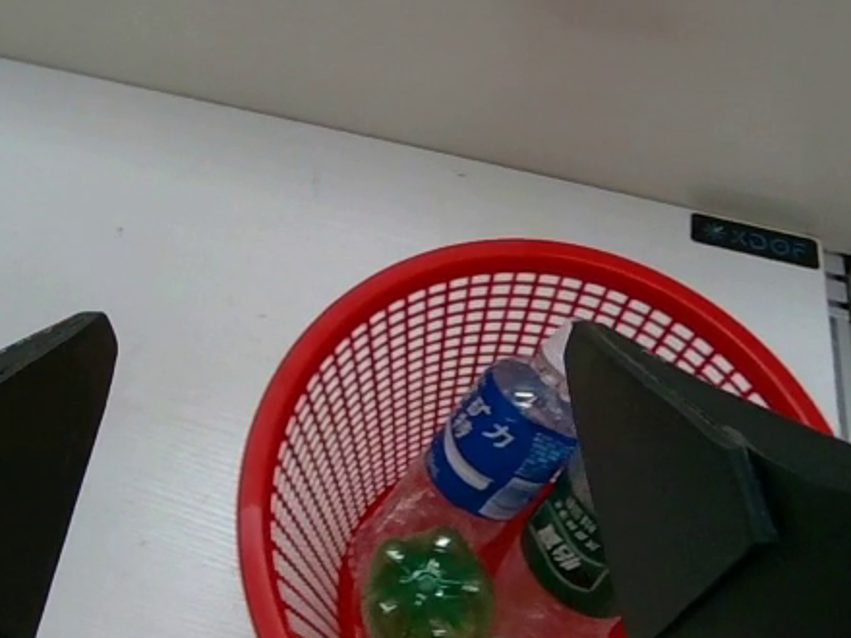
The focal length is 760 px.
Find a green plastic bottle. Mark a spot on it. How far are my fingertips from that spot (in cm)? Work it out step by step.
Where the fingertips would meet: pixel (337, 341), depth ≈ 14.9 cm
Green plastic bottle: pixel (428, 594), depth ≈ 34.0 cm
Forward = object depth - fingertip depth = 34.0 - 14.9 = 19.1 cm
Right of the fingertips ≈ 3.3 cm
Down from the fingertips ≈ 13.6 cm
Straight-line distance = √(forward² + right² + down²) = √(19.1² + 3.3² + 13.6²) = 23.7 cm
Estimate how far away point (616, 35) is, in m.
0.580
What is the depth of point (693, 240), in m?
0.666
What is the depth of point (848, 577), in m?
0.063
